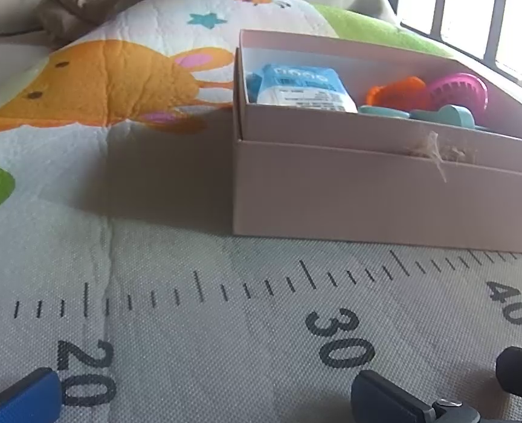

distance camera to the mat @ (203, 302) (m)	0.19
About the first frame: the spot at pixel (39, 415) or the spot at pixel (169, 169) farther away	spot at pixel (169, 169)
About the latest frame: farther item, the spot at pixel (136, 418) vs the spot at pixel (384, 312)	spot at pixel (384, 312)
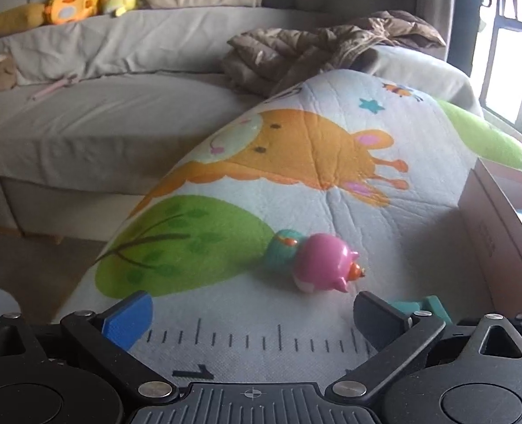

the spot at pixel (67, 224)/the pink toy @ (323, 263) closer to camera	pink toy @ (323, 263)
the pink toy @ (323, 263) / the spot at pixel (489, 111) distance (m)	3.39
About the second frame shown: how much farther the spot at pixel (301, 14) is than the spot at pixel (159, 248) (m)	0.86
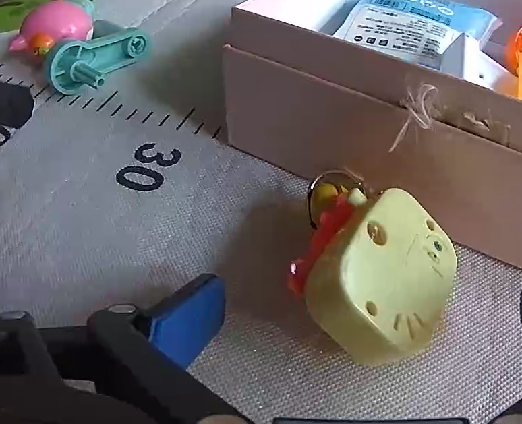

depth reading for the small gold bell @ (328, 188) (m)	0.18
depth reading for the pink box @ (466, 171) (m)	0.16
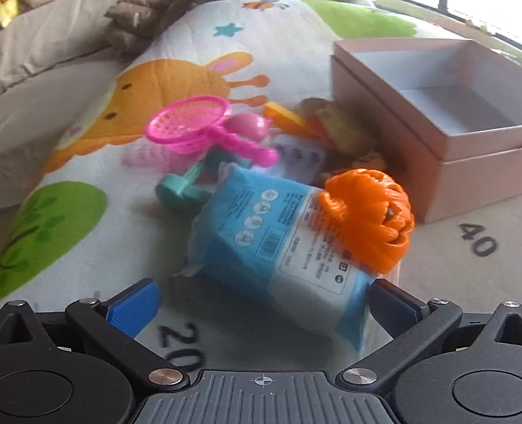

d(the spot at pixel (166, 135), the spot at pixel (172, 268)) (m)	0.13
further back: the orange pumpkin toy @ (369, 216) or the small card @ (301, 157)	small card
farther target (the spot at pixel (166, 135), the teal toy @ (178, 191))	spot at pixel (166, 135)
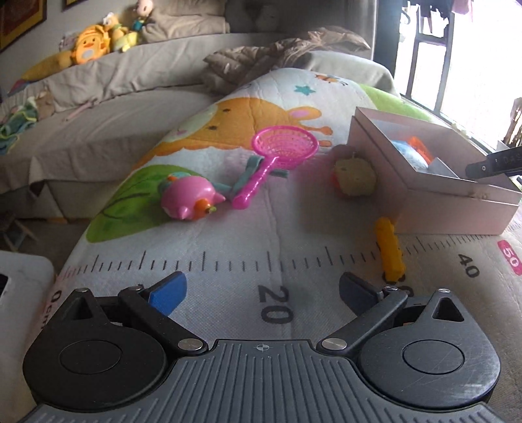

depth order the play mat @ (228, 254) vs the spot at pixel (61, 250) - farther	spot at pixel (61, 250)
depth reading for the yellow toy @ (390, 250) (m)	0.18
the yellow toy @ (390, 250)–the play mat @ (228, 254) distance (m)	0.13
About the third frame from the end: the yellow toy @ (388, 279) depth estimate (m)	0.14
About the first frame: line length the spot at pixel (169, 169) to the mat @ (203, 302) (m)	0.12
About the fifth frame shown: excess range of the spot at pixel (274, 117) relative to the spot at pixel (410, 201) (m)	0.22
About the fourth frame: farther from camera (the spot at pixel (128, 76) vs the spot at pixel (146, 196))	spot at pixel (128, 76)
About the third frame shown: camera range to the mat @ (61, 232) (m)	0.20
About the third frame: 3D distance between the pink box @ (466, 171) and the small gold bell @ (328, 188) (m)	0.05
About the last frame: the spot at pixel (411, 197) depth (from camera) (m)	0.19
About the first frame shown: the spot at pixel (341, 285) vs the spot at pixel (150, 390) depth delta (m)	0.06
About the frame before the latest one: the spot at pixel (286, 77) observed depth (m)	0.39
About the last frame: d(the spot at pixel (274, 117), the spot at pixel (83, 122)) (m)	0.88
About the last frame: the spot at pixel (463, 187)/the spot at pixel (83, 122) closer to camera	spot at pixel (463, 187)
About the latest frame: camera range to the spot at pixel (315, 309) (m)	0.16
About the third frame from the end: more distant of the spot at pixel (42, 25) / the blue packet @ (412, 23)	spot at pixel (42, 25)
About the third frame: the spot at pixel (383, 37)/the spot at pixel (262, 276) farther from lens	spot at pixel (383, 37)
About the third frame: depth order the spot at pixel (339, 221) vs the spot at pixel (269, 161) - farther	spot at pixel (269, 161)
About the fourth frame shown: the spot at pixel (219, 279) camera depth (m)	0.18
